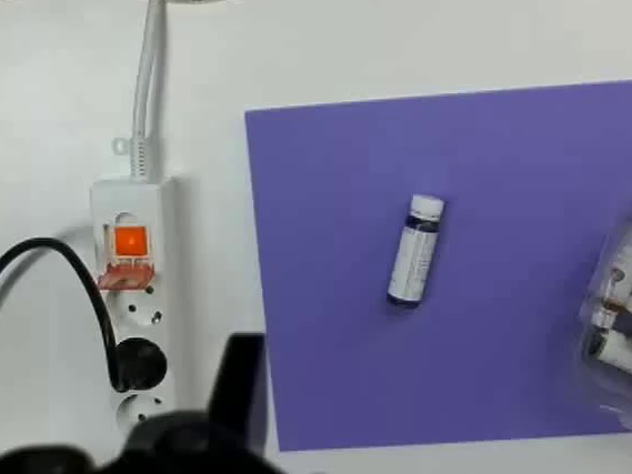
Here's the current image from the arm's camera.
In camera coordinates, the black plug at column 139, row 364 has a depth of 0.56 m.
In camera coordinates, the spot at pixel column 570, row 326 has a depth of 0.59 m.
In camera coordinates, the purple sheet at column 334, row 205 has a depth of 0.58 m.
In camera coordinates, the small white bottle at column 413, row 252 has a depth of 0.56 m.
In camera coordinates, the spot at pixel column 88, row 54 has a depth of 0.57 m.
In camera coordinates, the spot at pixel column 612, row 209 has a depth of 0.57 m.
